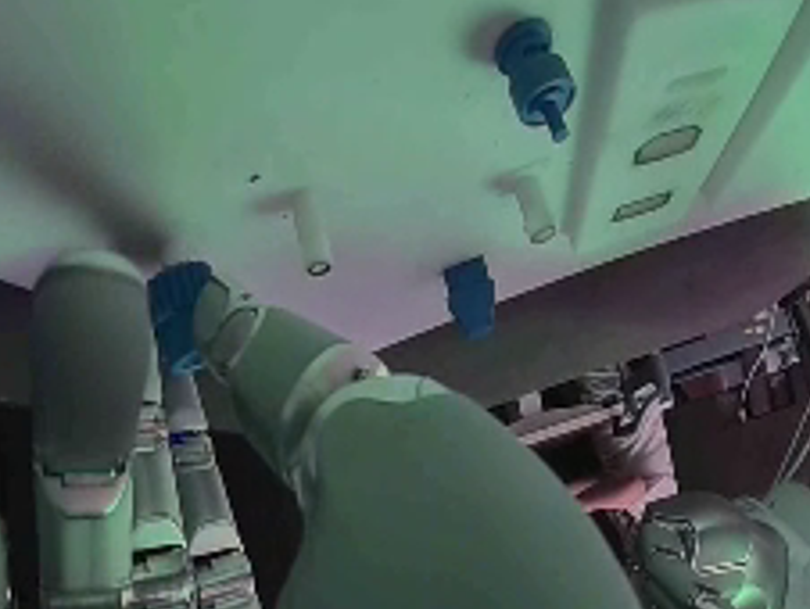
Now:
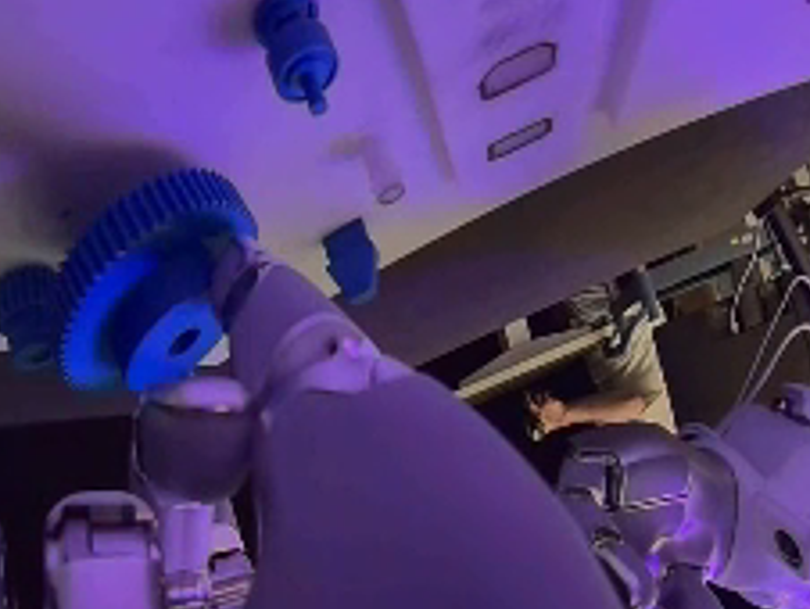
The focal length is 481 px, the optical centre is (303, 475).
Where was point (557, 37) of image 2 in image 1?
[704, 124]
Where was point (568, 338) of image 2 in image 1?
[576, 413]
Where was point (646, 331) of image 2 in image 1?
[656, 412]
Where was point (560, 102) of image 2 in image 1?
[684, 179]
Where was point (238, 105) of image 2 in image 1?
[449, 115]
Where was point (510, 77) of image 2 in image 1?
[660, 149]
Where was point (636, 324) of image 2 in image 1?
[647, 404]
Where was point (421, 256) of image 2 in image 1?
[505, 307]
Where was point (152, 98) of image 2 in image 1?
[390, 80]
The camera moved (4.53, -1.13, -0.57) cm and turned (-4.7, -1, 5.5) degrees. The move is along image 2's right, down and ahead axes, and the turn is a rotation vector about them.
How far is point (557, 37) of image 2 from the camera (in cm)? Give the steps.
Match in image 1: (704, 124)
Lens distortion: too large to triangulate
Depth ≈ 9.5 cm
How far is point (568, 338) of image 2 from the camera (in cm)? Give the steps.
Match in image 1: (576, 413)
Lens distortion: too large to triangulate
Depth ≈ 136.8 cm
